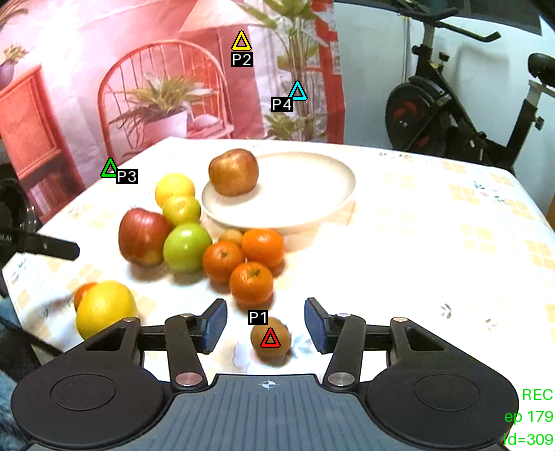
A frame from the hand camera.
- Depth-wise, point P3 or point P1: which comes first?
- Point P1
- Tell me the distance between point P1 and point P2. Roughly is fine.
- 0.87 metres
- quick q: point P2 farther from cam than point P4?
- No
